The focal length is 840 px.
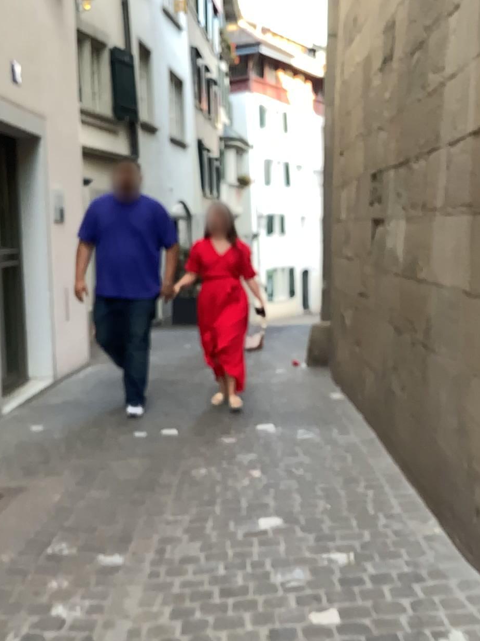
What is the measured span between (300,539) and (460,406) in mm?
829

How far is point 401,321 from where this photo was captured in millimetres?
4384

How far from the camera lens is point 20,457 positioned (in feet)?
15.6

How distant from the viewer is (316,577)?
300 cm

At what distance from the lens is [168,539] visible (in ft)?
11.4

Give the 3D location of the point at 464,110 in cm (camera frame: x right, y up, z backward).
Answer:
(87, 81, -322)

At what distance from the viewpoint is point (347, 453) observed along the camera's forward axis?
478cm

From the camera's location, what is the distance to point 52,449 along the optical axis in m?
4.93

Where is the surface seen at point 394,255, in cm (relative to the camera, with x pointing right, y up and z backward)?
(86, 36, -464)

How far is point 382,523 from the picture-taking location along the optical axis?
3.53m

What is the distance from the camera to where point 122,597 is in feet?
9.61

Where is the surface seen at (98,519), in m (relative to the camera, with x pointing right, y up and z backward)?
(-0.62, -0.88, -3.74)

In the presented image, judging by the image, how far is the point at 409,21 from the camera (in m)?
4.41

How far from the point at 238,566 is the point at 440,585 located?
745 mm
